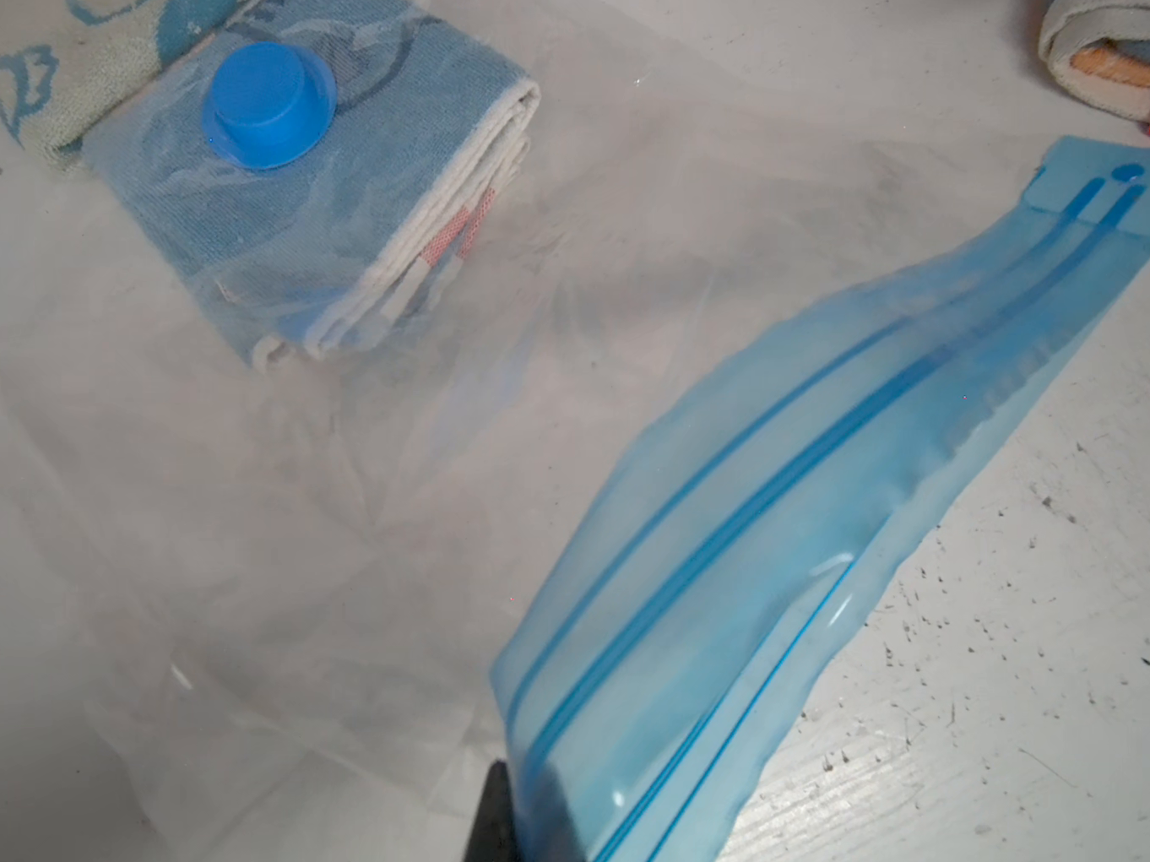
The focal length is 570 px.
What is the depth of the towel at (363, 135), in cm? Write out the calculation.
Real size: about 14.8 cm
Endpoints: (183, 279), (481, 43)
Size in pixels = sqrt((481 - 183)^2 + (279 - 43)^2) = 380 px
Depth = focal length * real size / size in pixels = 570 * 14.8 / 380 = 22.2 cm
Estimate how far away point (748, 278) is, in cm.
23.5
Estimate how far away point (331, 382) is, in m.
0.229
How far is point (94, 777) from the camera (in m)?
0.201
